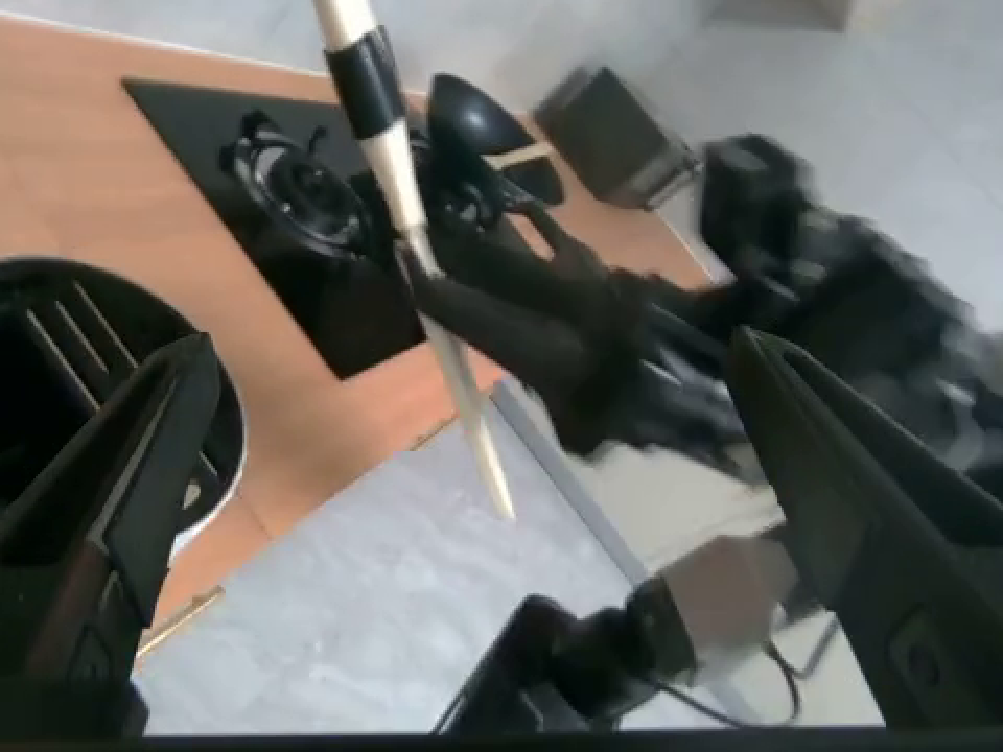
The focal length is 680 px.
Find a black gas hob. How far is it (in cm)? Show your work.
Location: (322, 249)
Opposite edges: (225, 90), (412, 344)
Size in pixels = √((412 − 225)² + (344 − 90)²) = 315 px
True size ≈ 41.3 cm
Depth = focal length × true size ÷ size in pixels = 680 × 41.3 ÷ 315 = 89.2 cm
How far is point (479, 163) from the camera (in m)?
0.977
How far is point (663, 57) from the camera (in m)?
2.056
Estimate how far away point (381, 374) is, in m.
0.806
